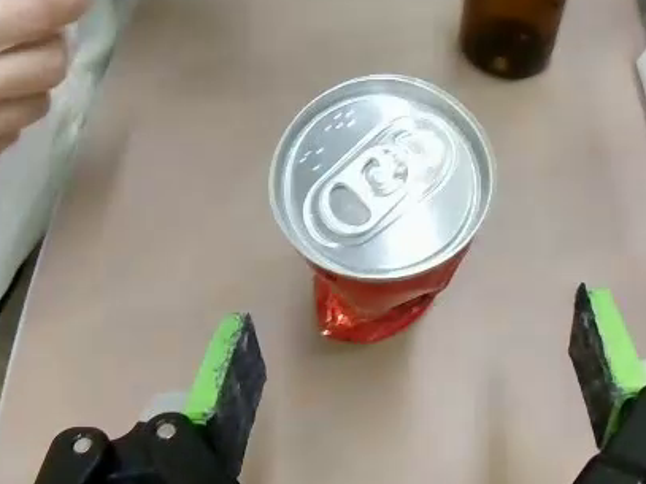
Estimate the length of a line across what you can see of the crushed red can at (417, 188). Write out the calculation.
Actual size ≈ 5.0 cm
Edge pixels: (289, 240), (493, 159)
Size in pixels = √((493 - 289)² + (240 - 159)²) = 219 px
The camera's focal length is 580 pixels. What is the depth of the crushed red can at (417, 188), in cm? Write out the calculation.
Distance from the camera = focal length · actual size / size in pixels = 580 · 5.0 / 219 = 13.2 cm
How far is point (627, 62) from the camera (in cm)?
29.4
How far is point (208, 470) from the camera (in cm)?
8.4
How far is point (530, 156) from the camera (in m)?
0.268
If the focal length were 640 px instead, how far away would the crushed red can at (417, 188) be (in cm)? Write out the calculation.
Distance from the camera = focal length · actual size / size in pixels = 640 · 5.0 / 219 = 14.6 cm
